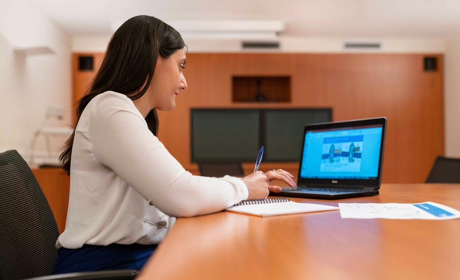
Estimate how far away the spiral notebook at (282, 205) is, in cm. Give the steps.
Opposite edges: (226, 210), (338, 207)
Real span: about 27.4 cm
Span in the image = sqrt((338 - 226)^2 + (210 - 207)^2) = 112 px
Focal length: about 390 px
Distance = focal length * real span / span in the image = 390 * 27.4 / 112 = 95.4 cm
